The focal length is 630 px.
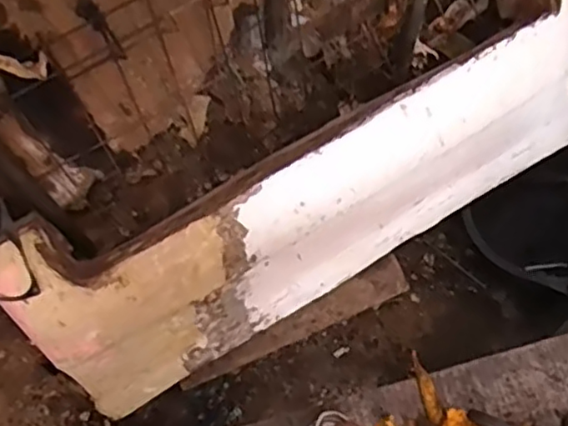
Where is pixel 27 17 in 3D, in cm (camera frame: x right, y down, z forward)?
(-35.1, -26.4, 94.4)

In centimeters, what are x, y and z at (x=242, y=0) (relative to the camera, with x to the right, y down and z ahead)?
(-7.3, -38.7, 123.2)

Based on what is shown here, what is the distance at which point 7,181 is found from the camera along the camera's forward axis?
113.2 cm

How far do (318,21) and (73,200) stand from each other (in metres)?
0.638

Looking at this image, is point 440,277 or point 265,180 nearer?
point 265,180

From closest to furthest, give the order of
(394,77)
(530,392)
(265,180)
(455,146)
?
1. (530,392)
2. (265,180)
3. (455,146)
4. (394,77)

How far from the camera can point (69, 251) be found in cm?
130.0

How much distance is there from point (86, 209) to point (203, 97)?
33.4 centimetres

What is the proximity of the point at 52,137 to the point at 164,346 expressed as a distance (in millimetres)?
438

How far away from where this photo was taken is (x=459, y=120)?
4.315ft

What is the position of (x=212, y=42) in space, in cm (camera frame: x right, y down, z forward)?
(-12.9, -31.1, 123.5)

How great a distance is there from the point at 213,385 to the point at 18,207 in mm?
535

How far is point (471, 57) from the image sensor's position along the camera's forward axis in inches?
51.36

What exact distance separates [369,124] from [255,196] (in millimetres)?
264

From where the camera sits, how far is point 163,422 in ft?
4.461

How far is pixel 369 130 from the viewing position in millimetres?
1244

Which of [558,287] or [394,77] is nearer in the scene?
[558,287]

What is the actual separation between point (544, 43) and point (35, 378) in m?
1.306

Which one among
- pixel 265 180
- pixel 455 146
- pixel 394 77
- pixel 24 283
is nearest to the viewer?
pixel 24 283

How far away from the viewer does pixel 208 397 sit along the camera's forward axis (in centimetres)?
137.6

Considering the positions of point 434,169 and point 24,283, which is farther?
point 434,169

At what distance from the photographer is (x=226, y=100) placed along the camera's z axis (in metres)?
1.490

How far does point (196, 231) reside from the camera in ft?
3.856
